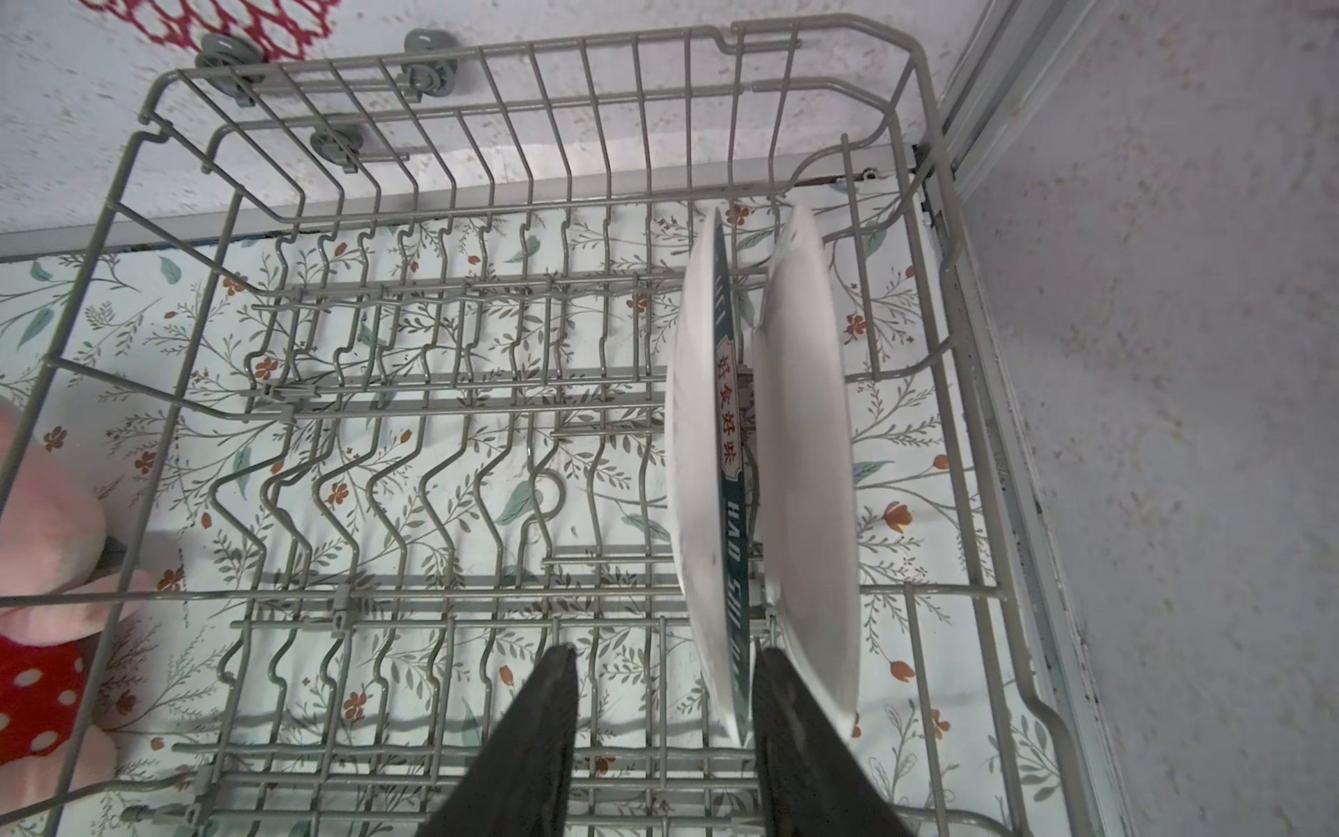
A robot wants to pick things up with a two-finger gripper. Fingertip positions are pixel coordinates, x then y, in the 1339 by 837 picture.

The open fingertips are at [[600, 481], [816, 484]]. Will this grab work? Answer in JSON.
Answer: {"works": true}

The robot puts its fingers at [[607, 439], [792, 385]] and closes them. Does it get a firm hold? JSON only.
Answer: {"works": true}

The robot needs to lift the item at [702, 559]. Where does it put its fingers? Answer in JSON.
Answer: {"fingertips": [[633, 465], [777, 460]]}

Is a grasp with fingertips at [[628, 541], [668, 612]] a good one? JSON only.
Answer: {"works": false, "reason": "misses"}

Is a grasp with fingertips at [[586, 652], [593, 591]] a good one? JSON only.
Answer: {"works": true}

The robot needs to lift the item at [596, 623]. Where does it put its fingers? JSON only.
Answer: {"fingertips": [[585, 657], [589, 592]]}

